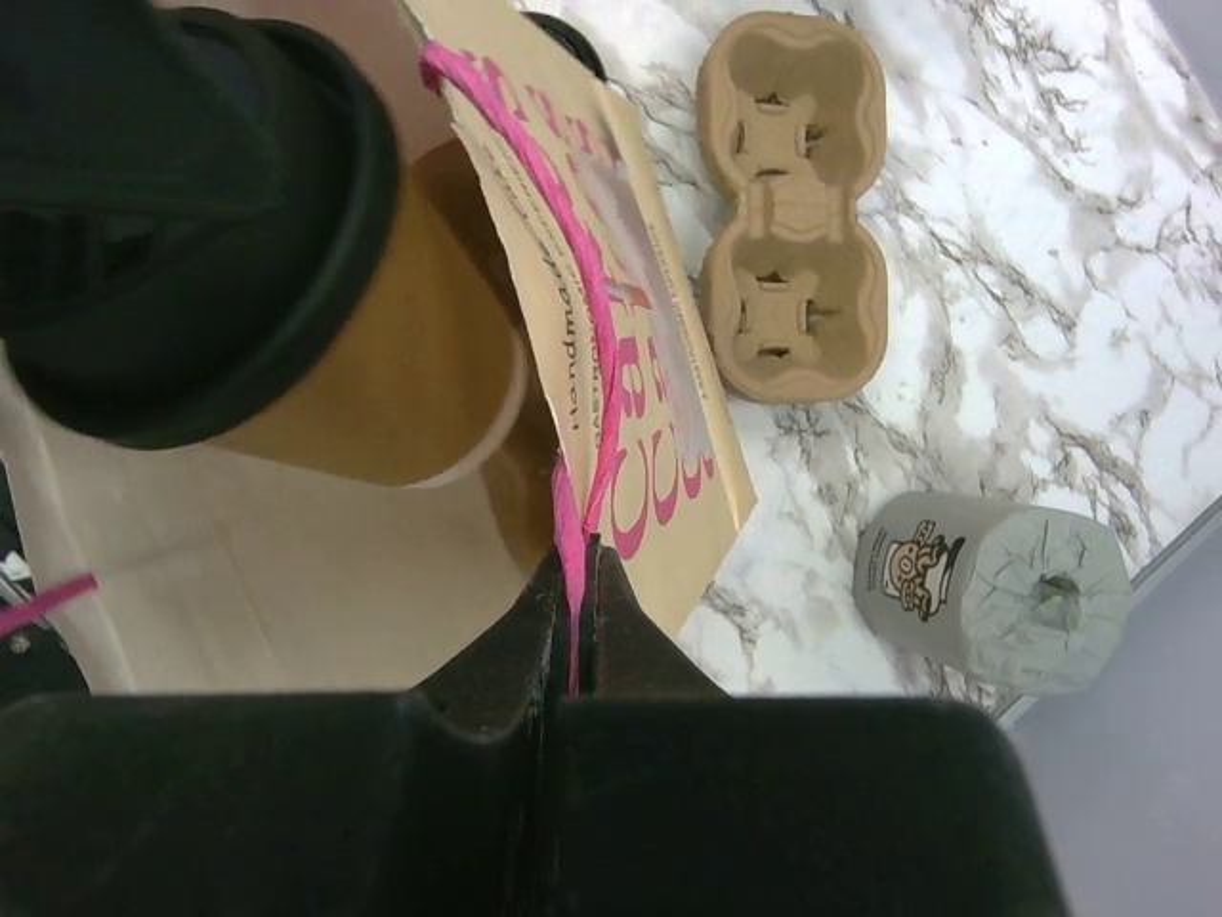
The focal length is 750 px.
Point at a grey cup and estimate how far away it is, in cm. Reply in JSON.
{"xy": [995, 593], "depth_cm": 38.3}
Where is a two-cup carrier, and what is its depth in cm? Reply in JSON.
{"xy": [787, 213], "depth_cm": 41.6}
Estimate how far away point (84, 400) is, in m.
0.135
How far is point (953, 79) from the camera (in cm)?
49.9
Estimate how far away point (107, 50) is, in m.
0.094
